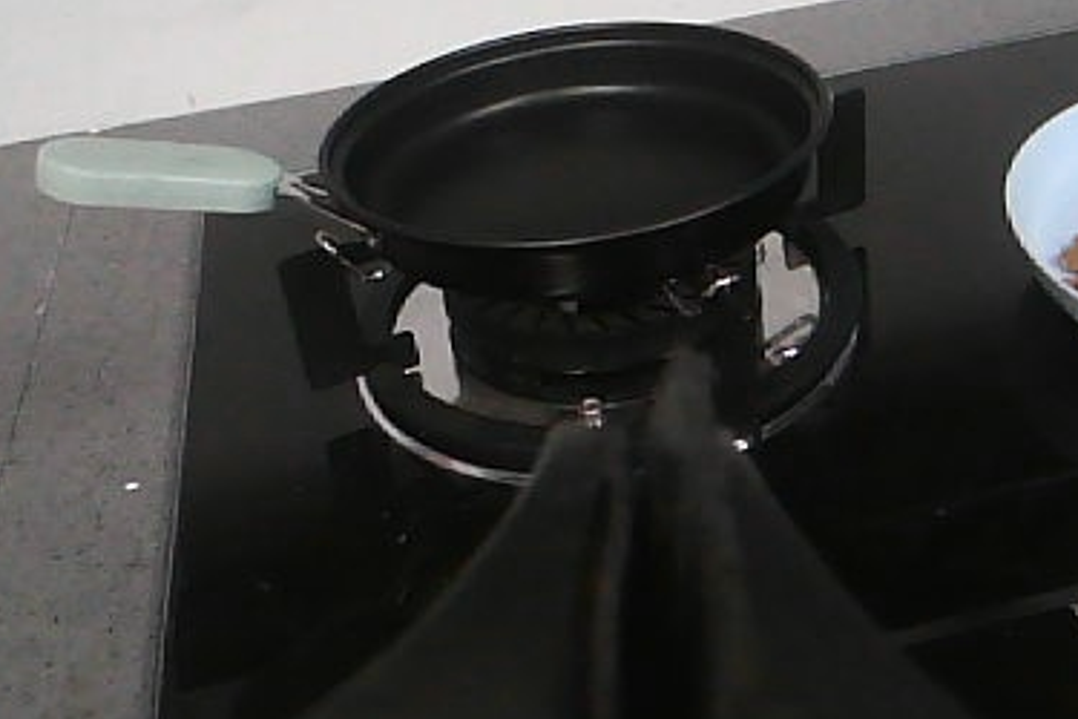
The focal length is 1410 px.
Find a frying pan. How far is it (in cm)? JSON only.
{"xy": [576, 162], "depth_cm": 49.6}
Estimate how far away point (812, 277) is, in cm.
50.2
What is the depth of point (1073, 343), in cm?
46.9
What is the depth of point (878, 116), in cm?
63.3
